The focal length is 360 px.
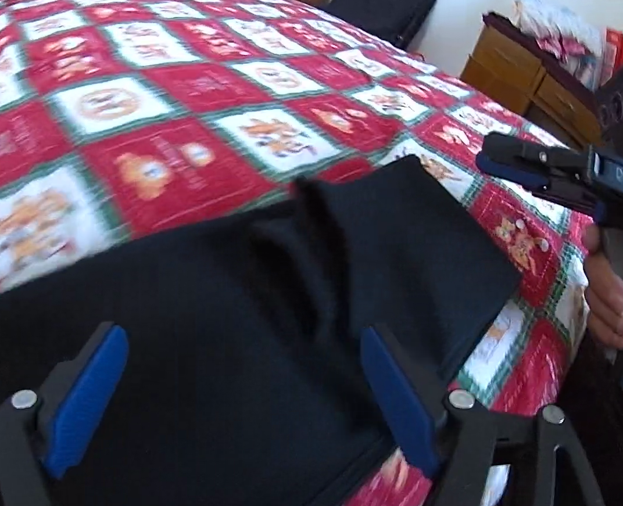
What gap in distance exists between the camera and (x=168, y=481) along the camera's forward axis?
0.336ft

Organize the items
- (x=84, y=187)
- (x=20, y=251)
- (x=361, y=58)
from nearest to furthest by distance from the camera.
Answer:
(x=20, y=251) → (x=84, y=187) → (x=361, y=58)

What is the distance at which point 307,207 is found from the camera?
7.64 inches

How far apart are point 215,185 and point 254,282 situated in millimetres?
79

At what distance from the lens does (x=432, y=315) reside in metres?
0.181

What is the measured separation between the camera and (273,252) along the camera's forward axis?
0.172 m

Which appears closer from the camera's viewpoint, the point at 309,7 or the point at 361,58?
the point at 361,58

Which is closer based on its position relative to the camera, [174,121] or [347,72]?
[174,121]

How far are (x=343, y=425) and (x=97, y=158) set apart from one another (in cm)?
20.8

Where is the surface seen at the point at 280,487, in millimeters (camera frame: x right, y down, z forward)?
(-7, 93, 119)

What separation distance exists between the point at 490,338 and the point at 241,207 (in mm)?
182

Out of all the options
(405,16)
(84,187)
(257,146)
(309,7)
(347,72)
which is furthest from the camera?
(405,16)

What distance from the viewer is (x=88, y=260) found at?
0.431ft

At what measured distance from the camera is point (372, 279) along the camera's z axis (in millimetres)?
182

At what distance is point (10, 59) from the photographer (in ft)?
0.761

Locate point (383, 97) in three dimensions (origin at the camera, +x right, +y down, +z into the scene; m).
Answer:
(0.094, -0.185, 0.399)

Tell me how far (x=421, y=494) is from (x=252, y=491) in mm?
94

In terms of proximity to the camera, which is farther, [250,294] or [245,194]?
[245,194]

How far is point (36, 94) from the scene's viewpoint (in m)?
0.212

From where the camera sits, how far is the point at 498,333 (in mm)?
215

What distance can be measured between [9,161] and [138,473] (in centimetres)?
20.9

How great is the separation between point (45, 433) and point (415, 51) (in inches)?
93.03

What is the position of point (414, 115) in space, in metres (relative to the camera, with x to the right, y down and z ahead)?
(0.124, -0.153, 0.376)
